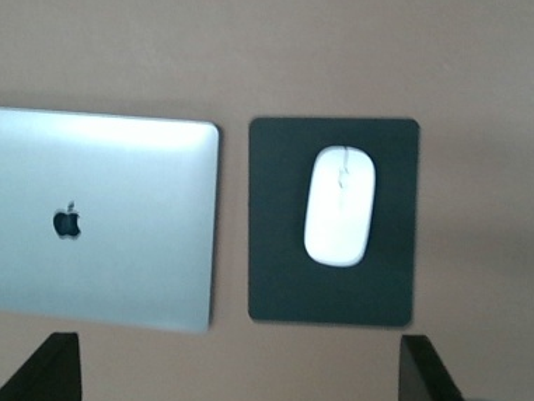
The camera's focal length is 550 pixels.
(1) From the fingertips, how far forward (along the gripper axis) is the silver laptop at (67, 215)?
(a) 385 millimeters
(b) 248 millimeters
Solution: a
(2) How far above or below the gripper's pointing line is the white mouse at (342, 187) in the wrist camera image?
Solution: 4 millimeters up.
(3) Where is the white mouse at (342, 187) left-right relative to the gripper fingers, and how far?
(a) 75 millimeters to the right
(b) 75 millimeters to the left
Solution: a
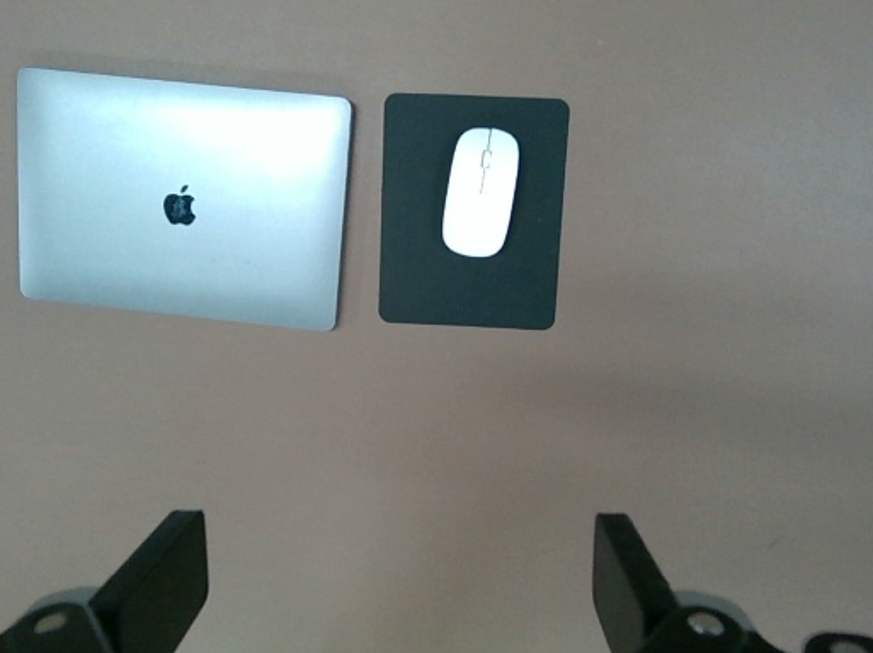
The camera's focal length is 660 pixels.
(4) From the fingertips, how far forward (along the gripper axis) is the white mouse at (479, 204)?
(a) 431 millimeters
(b) 283 millimeters
(c) 186 millimeters
Solution: a
(5) How far above or below the gripper's pointing line is the white mouse at (479, 204) in the wrist camera image?
(a) 107 millimeters down
(b) 107 millimeters up
Solution: b
(6) Where is the white mouse at (479, 204) left-right relative to the gripper fingers, and how far?
(a) 43 millimeters to the right
(b) 43 millimeters to the left
Solution: a
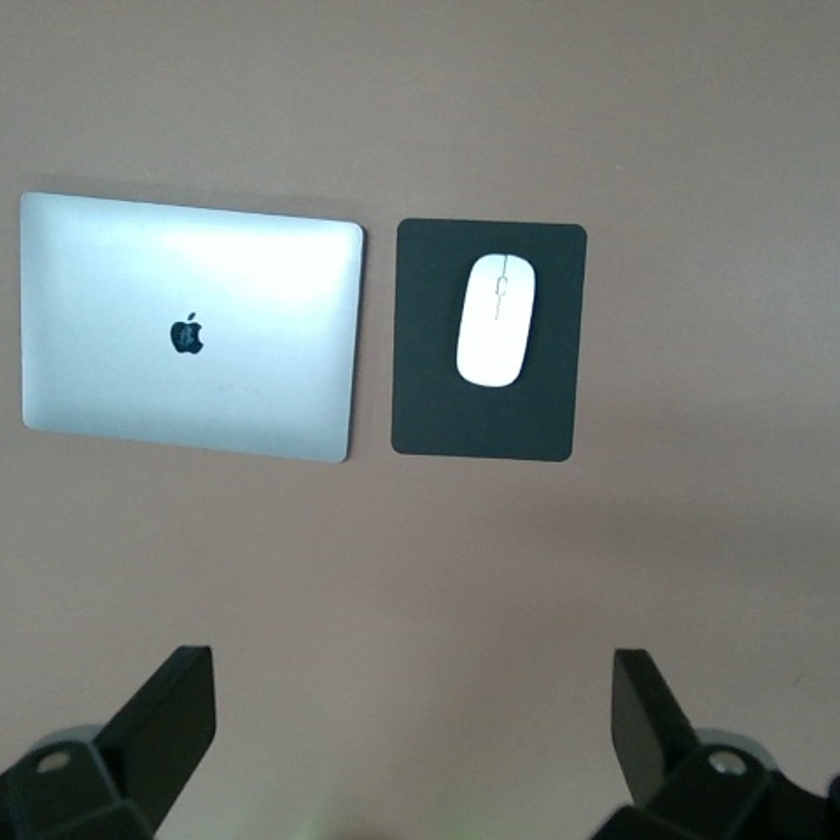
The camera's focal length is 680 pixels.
(7) From the fingertips, how far forward (along the gripper axis) is the white mouse at (494, 331)?
(a) 432 millimeters
(b) 773 millimeters
Solution: a
(8) How far above or below the gripper's pointing line is the white mouse at (494, 331) in the wrist camera image?
(a) 107 millimeters down
(b) 107 millimeters up
Solution: b
(9) Where is the white mouse at (494, 331) left-right relative to the gripper fingers, and how far?
(a) 43 millimeters to the right
(b) 43 millimeters to the left
Solution: a
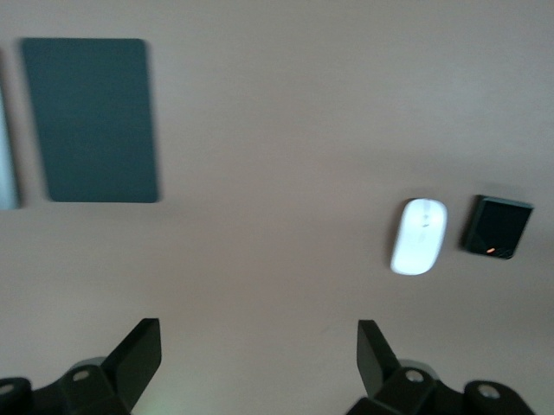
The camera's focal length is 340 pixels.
(10) From the fingertips, how far forward (along the gripper axis) is the phone at (499, 220)?
(a) 518 millimeters
(b) 301 millimeters
Solution: b
(11) How far above or below the gripper's pointing line is the white mouse at (421, 229) in the wrist camera image?
Solution: 13 millimeters up.
(12) Where is the white mouse at (421, 229) left-right relative to the gripper fingers, and how far?
(a) 200 millimeters to the left
(b) 200 millimeters to the right
Solution: b
